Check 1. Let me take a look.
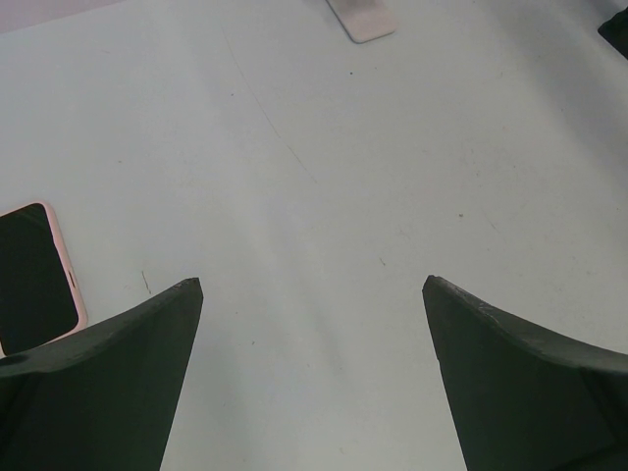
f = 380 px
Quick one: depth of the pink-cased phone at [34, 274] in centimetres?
Approx. 37.1 centimetres

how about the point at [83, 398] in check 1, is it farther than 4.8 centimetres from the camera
Yes

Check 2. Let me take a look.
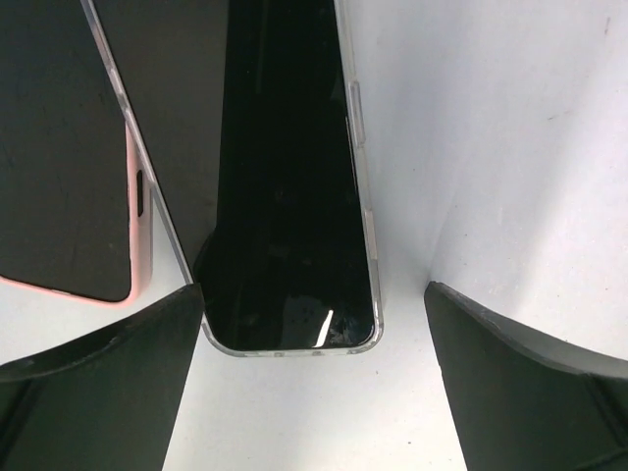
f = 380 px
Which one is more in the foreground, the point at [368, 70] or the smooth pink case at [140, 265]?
The point at [368, 70]

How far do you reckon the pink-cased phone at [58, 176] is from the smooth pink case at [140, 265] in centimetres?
Approx. 4.4 centimetres

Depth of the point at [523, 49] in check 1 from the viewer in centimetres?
Approx. 50.3 centimetres

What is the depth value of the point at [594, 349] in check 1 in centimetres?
Approx. 8.1 centimetres

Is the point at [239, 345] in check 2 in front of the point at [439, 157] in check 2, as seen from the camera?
No

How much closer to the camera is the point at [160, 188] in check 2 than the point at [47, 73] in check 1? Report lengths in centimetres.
32.4 centimetres

